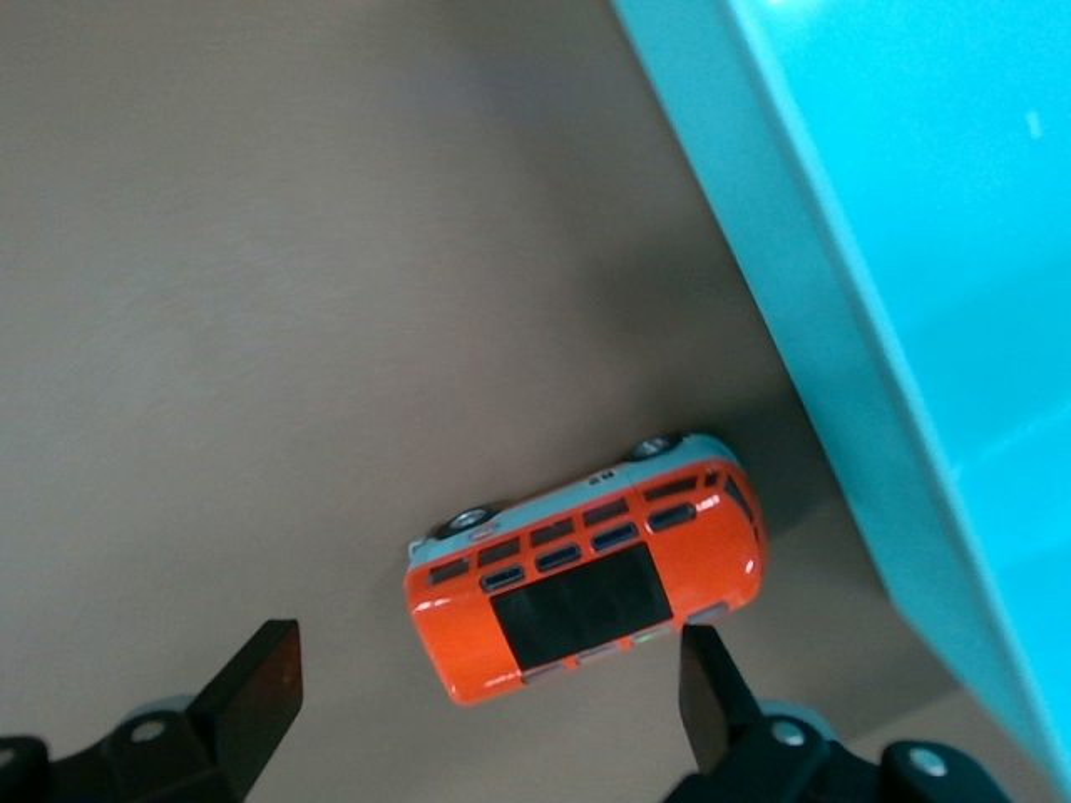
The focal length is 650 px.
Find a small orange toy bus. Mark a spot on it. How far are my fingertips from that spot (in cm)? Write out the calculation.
Where the fingertips would meet: pixel (496, 639), depth ≈ 16.4 cm
Small orange toy bus: pixel (529, 589), depth ≈ 19.7 cm
Forward = object depth - fingertip depth = 19.7 - 16.4 = 3.3 cm
Right of the fingertips ≈ 0.8 cm
Down from the fingertips ≈ -0.3 cm
Distance = √(forward² + right² + down²) = √(3.3² + 0.8² + (-0.3)²) = 3.4 cm
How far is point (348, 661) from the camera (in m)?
0.256
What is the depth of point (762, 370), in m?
0.238
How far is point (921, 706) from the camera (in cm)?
26.6
